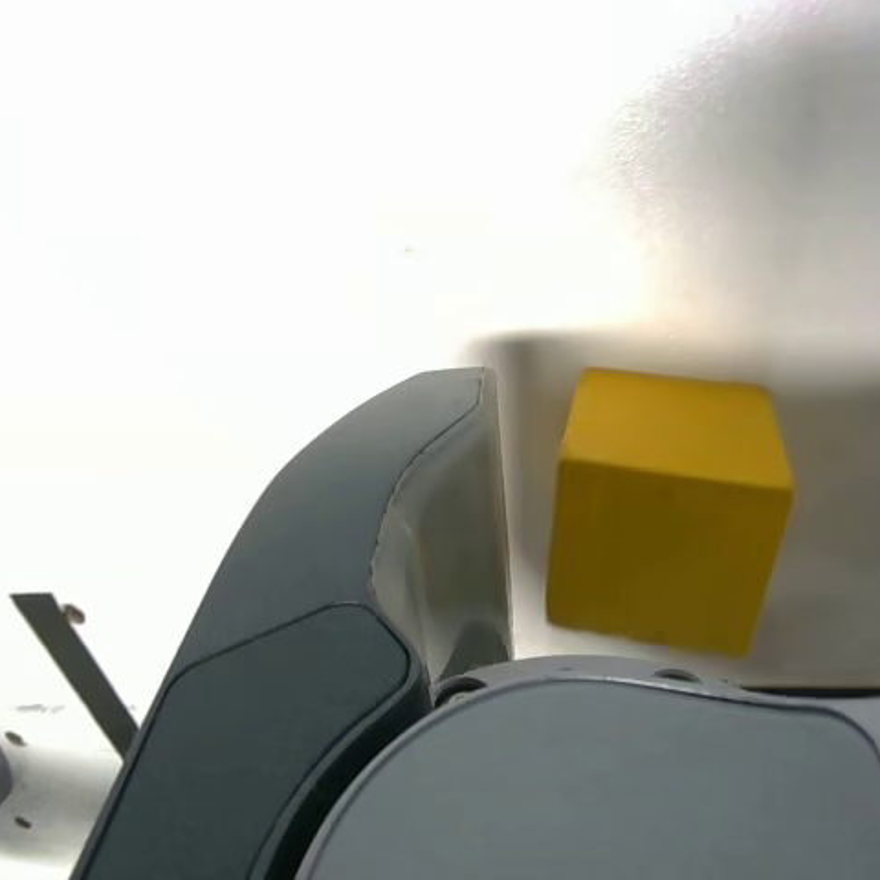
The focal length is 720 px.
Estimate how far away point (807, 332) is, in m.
0.145
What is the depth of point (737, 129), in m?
0.130
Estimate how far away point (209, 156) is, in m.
0.155
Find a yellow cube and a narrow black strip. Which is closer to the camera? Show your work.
Yellow cube: pixel (673, 468), depth ≈ 12.1 cm
Narrow black strip: pixel (39, 609), depth ≈ 25.1 cm
Depths: 12.1 < 25.1
Answer: yellow cube
